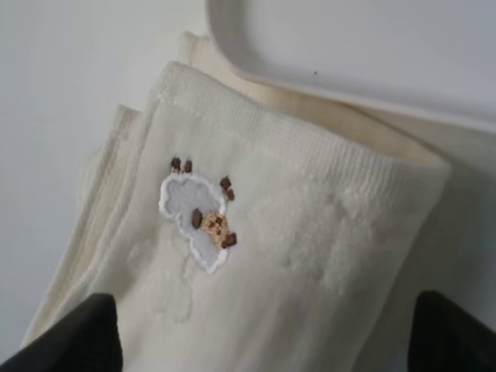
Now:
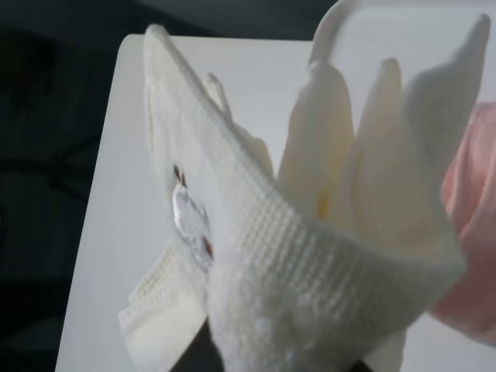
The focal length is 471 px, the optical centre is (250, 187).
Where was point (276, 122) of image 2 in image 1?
out of view
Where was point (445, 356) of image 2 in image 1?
out of view
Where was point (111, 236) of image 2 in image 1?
out of view
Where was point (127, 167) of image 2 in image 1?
out of view
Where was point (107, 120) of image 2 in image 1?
out of view
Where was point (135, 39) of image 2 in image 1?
out of view
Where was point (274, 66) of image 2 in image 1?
out of view
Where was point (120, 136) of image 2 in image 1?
out of view
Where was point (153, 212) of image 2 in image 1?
out of view
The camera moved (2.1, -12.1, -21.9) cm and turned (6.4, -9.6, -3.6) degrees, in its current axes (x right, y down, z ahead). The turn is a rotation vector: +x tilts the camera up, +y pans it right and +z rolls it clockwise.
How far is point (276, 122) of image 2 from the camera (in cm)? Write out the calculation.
Match in image 1: out of view, so can't triangulate
Depth by eye ≈ 38.7 cm
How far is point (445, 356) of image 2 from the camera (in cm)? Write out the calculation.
Match in image 1: out of view, so can't triangulate
Depth by eye ≈ 28.8 cm
